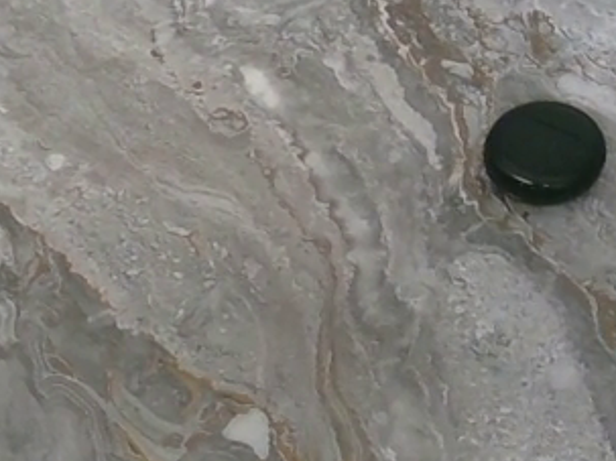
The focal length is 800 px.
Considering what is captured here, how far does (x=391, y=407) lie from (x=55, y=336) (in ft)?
0.514

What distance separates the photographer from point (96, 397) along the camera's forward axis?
34.6 centimetres

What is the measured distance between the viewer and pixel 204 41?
0.435 metres

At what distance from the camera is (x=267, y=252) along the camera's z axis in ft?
1.220

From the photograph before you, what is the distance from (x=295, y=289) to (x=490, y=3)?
183 mm

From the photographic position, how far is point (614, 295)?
348mm

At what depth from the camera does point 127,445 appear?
1.098 feet

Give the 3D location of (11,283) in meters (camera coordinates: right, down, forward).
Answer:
(-0.147, 0.026, 0.377)

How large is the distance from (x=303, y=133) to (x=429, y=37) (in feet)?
0.269

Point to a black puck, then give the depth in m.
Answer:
[545,151], 0.361 m

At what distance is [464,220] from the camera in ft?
1.214

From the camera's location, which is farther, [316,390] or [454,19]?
[454,19]

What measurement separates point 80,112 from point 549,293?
0.824 feet

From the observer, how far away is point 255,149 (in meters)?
0.399

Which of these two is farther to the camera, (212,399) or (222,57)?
(222,57)

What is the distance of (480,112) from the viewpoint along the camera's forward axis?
396 millimetres

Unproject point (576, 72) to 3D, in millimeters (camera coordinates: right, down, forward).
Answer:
(124, -74, 400)

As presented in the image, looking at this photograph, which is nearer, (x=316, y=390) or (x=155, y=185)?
(x=316, y=390)
